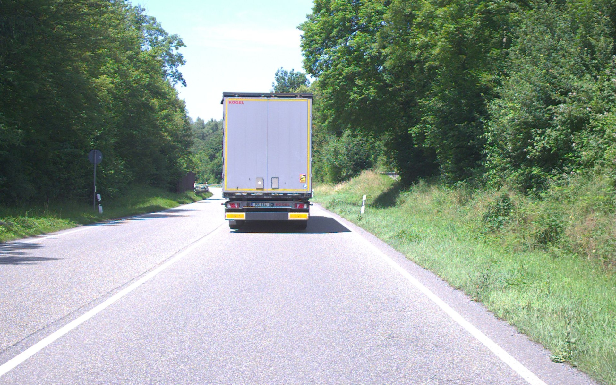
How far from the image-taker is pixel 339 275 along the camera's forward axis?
1801 centimetres

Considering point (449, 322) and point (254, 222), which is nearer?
point (449, 322)

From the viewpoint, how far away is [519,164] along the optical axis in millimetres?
33567

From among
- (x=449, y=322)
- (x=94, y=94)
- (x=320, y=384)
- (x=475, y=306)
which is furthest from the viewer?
(x=94, y=94)

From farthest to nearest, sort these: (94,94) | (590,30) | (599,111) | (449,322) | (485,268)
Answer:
(94,94), (590,30), (599,111), (485,268), (449,322)

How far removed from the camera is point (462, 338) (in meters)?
10.9

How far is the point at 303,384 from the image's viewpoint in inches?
330

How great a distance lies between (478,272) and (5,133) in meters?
24.6

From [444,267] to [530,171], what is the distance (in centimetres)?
1436

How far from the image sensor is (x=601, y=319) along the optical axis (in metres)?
10.7

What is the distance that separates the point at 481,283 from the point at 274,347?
5.37 meters

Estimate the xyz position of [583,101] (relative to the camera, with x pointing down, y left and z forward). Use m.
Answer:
(-2.29, -7.36, 29.14)

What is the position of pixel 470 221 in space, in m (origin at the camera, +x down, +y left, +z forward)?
(1.05, -5.24, 34.93)

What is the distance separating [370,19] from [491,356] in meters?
46.6

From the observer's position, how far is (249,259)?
21.1 m

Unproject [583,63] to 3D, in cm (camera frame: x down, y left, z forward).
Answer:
(-317, -708, 2808)

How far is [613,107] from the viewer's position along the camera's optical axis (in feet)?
86.5

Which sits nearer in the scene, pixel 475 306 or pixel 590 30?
pixel 475 306

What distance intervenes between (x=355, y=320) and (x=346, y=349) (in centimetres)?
223

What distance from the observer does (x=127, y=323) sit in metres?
11.7

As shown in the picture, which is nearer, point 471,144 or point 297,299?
point 297,299

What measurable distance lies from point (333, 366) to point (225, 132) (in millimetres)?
21329

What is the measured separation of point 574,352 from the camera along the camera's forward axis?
9.34 m
